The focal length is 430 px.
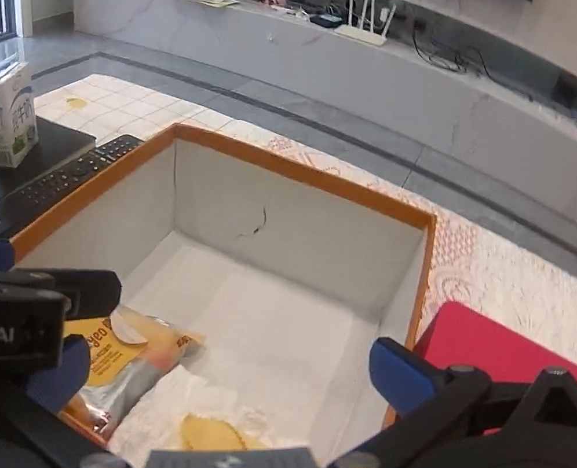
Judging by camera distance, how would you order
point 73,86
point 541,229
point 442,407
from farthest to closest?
point 541,229 > point 73,86 > point 442,407

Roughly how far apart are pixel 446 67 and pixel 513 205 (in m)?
0.570

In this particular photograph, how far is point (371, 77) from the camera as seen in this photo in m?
1.564

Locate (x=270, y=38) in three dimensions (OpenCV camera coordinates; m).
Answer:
(-0.058, -0.803, 1.654)

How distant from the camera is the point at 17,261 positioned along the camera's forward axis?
20.9 centimetres

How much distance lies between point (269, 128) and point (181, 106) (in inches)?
34.42

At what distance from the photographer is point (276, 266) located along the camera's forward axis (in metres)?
0.367

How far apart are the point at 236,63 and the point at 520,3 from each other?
1.237 metres

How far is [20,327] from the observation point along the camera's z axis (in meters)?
0.086

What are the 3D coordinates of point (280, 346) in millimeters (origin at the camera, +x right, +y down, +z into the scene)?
(-5, 84, 319)

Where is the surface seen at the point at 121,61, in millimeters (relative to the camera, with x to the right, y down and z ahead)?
(-745, -797, 1766)

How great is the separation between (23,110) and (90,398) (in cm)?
36.6

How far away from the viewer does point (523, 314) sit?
0.407 m

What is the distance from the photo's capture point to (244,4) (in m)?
1.717

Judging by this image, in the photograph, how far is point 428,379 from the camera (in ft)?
0.320

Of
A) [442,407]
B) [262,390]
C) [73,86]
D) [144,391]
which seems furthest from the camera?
[73,86]

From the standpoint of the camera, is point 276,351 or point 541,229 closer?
point 276,351

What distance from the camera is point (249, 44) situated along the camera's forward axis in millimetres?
1710

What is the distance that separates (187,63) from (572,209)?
5.725ft

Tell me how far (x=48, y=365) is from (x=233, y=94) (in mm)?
1661

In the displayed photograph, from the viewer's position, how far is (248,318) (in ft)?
1.096

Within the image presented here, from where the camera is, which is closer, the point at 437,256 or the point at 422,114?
the point at 437,256

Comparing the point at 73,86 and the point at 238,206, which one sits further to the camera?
the point at 73,86
